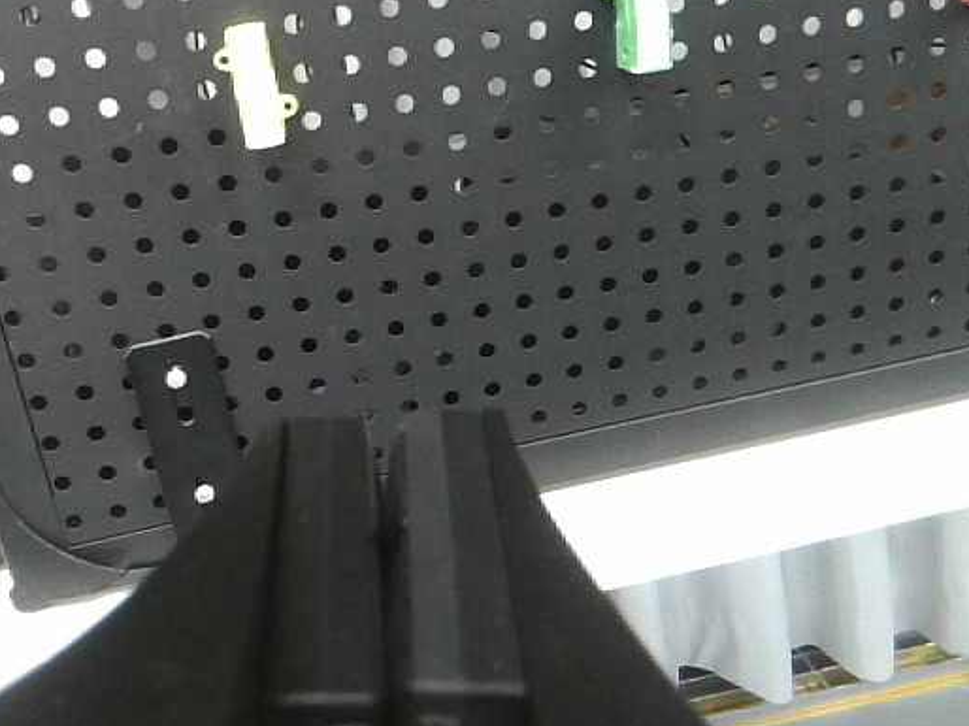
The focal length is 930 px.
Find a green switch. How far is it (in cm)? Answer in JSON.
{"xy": [645, 12], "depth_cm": 30.0}
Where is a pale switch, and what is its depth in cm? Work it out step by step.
Pixel: (255, 83)
Edge pixels: (234, 26), (278, 144)
Size in pixels = sqrt((278 - 234)^2 + (144 - 26)^2) = 126 px
Physical size ≈ 4.0 cm
Depth = focal length * physical size / size in pixels = 930 * 4.0 / 126 = 29.5 cm
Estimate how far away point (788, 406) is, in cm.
37.1
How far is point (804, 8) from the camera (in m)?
0.33
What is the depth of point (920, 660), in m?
1.30
